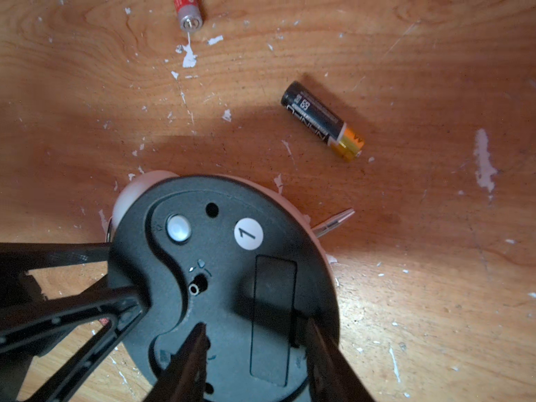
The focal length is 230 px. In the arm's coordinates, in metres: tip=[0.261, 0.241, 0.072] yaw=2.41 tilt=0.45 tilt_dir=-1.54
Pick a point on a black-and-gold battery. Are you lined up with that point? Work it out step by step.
Black-and-gold battery: at (301, 102)
Spot straight below the gripper: (265, 323)
Offset right in the image ≈ 0.007 m
Offset up in the image ≈ 0.095 m
Image right, in the arm's axes = (cos(yaw), sin(yaw)) = (cos(2.41), sin(2.41)) = (-0.744, 0.668)
Image up, in the arm's axes = (-sin(yaw), cos(yaw)) = (-0.668, -0.744)
Move = offset right × image right + offset up × image up = 0.007 × (-0.744, 0.668) + 0.095 × (-0.668, -0.744) = (-0.069, -0.066) m
New position = tip + move = (0.261, 0.241) + (-0.069, -0.066) = (0.192, 0.175) m
Length of the move = √((-0.069)² + (-0.066)²) = 0.095 m
Lined up (within 0.02 m)? 0.095 ≥ 0.02, so no
